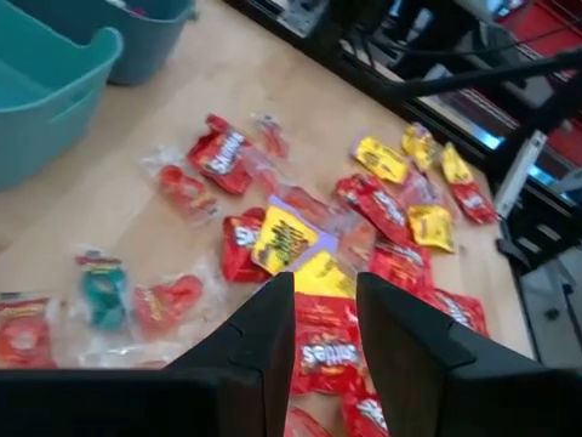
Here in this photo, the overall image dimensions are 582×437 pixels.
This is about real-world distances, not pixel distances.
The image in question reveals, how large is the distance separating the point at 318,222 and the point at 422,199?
191mm

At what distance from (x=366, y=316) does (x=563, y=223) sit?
795 mm

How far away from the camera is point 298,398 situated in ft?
0.853

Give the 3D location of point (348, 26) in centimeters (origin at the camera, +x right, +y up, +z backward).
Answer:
(8.9, 29.6, -60.6)

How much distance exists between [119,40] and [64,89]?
0.072 m

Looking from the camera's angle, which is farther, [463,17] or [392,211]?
[463,17]

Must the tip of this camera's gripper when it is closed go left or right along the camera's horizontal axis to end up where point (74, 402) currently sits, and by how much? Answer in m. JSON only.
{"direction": "left", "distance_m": 0.029}

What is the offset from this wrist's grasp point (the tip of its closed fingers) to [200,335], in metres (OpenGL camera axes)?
(-0.066, -0.054, -0.138)

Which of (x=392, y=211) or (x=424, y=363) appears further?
(x=392, y=211)

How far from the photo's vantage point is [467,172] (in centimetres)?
63.1

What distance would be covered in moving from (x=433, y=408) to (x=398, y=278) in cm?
32.7

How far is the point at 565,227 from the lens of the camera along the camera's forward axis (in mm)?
729

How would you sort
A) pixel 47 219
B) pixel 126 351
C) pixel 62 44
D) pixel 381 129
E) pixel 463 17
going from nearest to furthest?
1. pixel 126 351
2. pixel 47 219
3. pixel 62 44
4. pixel 381 129
5. pixel 463 17

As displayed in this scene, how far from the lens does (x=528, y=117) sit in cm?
65.6

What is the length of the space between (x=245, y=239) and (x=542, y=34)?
273.5 cm

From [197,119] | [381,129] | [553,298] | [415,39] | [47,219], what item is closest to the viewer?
[47,219]

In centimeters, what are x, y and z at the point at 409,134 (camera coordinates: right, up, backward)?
(17.9, 12.8, -59.7)

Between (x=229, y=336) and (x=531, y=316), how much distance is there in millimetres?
522

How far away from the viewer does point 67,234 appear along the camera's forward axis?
254 mm

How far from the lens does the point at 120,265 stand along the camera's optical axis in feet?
0.833

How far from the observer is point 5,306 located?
21.0 cm

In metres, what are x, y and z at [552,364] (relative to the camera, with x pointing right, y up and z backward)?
(0.291, -0.163, -0.433)

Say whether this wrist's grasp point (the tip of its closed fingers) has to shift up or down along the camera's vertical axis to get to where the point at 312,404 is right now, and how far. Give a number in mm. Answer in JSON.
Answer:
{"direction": "down", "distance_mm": 105}

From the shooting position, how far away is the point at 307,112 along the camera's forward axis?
518 millimetres

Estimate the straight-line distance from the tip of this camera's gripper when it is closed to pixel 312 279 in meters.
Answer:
0.206

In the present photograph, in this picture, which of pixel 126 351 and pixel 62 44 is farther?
pixel 62 44

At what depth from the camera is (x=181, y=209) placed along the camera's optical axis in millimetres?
313
